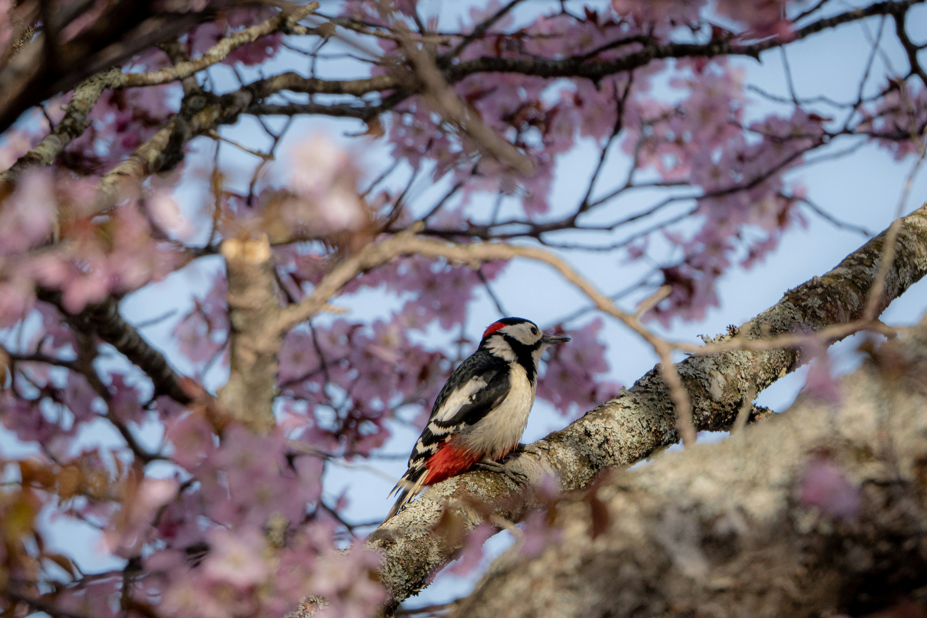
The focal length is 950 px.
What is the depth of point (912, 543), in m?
0.399
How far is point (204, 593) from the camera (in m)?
0.419
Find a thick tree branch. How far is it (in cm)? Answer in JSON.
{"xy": [700, 380], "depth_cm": 70.9}
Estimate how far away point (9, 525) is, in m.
0.411
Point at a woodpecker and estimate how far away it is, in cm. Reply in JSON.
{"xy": [480, 409], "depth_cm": 83.4}
